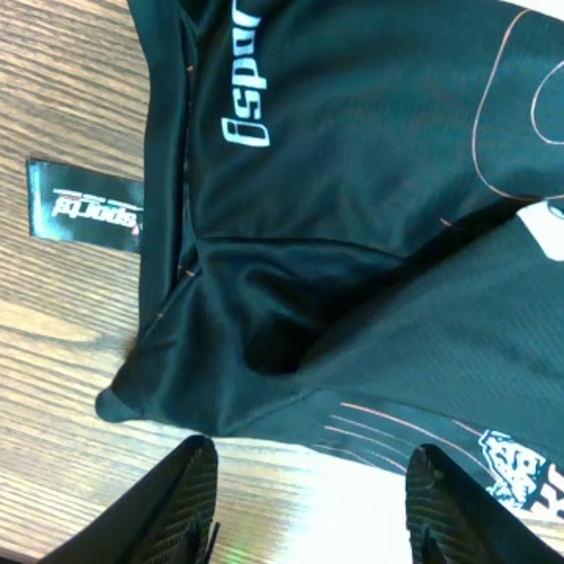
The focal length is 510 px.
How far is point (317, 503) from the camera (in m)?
0.255
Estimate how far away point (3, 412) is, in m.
0.252
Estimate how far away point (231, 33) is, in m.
0.150
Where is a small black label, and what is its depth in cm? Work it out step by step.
Pixel: (85, 202)
Opposite edges: (29, 197), (141, 214)
Apparent size = √((141 - 29)² + (214 - 197)²) = 113 px
Physical size ≈ 4.4 cm
Depth = focal length × physical size / apparent size = 510 × 4.4 / 113 = 19.9 cm
